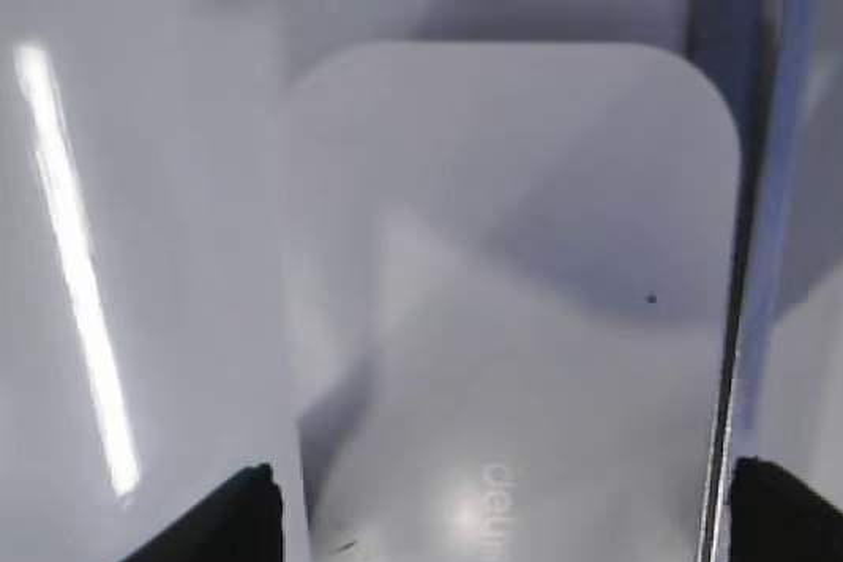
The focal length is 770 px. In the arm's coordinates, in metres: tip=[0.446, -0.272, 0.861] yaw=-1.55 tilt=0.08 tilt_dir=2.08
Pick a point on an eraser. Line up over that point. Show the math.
Eraser: at (513, 395)
Spot straight below the gripper: (502, 506)
Offset right in the image: about 0.001 m
Offset up in the image: about 0.020 m
Image right, in the arm's axes = (cos(yaw), sin(yaw)) = (cos(-1.55), sin(-1.55)) = (0.021, -1.000)
Image up, in the arm's axes = (-sin(yaw), cos(yaw)) = (1.000, 0.021)
Move = offset right * image right + offset up * image up = 0.001 * (0.021, -1.000) + 0.020 * (1.000, 0.021) = (0.020, -0.001) m
Goal = tip + move = (0.446, -0.272) + (0.020, -0.001) = (0.466, -0.273) m
Distance to move = sqrt(0.020^2 + (-0.001)^2) = 0.02002 m
Lined up before the move (within 0.02 m)? 0.02002 >= 0.02, so no
